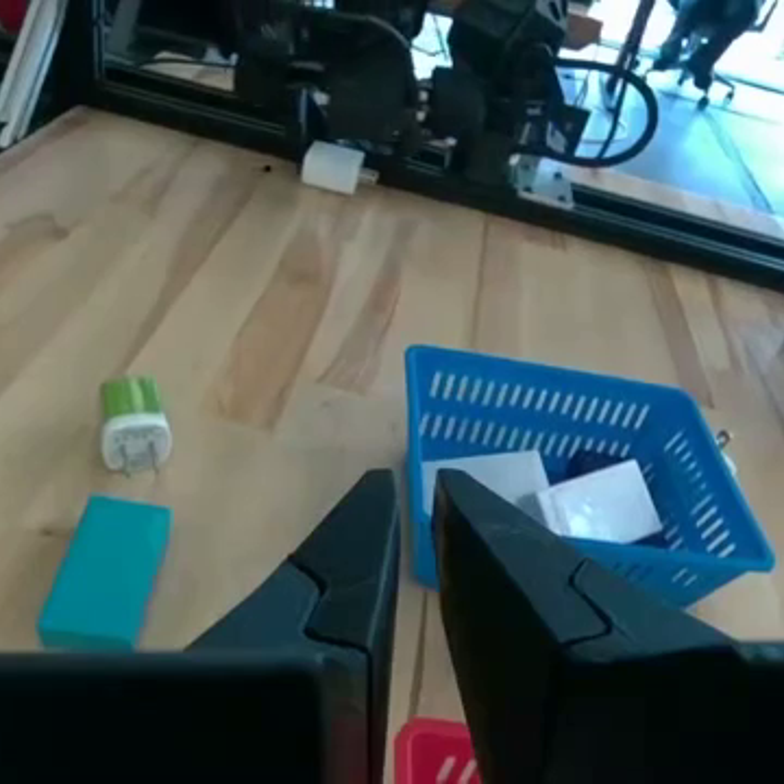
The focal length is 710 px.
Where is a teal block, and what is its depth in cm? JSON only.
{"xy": [101, 589], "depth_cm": 26.8}
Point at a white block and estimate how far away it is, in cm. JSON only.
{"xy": [595, 508], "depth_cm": 31.0}
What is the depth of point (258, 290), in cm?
46.1
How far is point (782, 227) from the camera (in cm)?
68.6
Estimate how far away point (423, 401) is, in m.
0.364
